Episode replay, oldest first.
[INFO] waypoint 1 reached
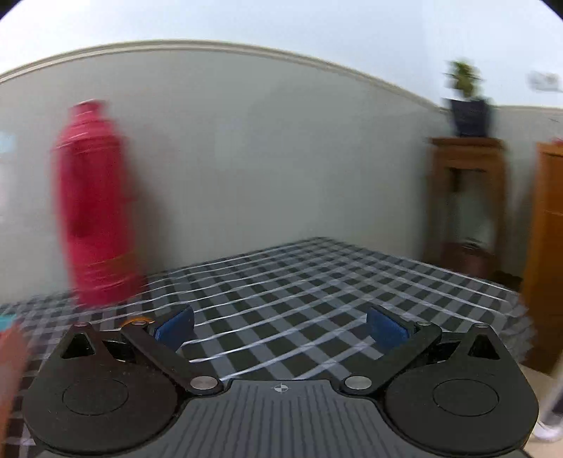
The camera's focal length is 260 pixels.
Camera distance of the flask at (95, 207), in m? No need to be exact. Looks like 0.36 m.
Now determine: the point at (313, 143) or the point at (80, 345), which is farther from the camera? Probably the point at (313, 143).
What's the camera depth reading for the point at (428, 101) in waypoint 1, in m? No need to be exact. Maybe 1.02 m.
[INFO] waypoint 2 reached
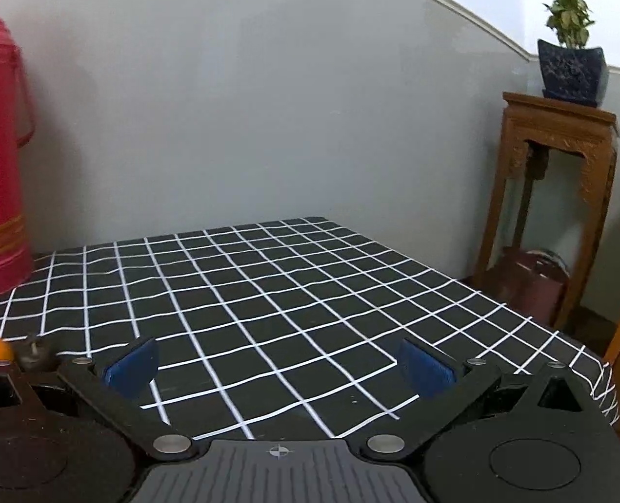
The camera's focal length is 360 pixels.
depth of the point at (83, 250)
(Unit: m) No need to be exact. 0.46 m or so.
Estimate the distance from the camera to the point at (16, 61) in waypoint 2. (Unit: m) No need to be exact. The depth is 0.28 m.
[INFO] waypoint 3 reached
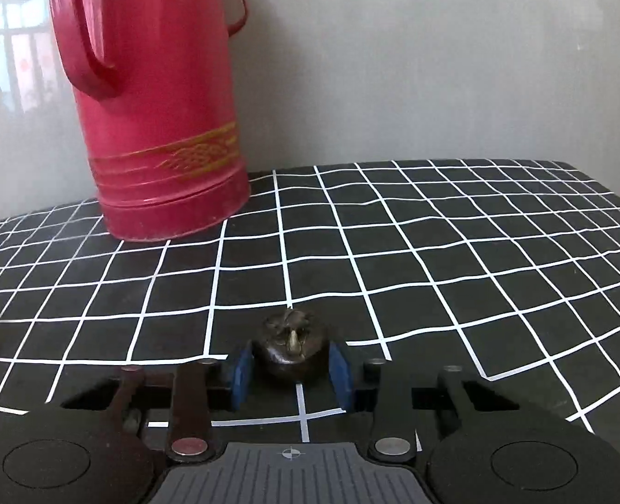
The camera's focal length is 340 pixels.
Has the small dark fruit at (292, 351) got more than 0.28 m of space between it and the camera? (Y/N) N
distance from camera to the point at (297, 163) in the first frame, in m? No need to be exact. Close to 0.71 m.
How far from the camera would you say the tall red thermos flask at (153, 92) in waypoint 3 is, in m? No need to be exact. Maybe 0.22 m.
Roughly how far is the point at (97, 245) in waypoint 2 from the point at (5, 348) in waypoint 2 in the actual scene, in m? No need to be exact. About 0.30 m apart.
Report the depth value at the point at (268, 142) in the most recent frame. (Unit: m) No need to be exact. Estimated at 0.40 m.
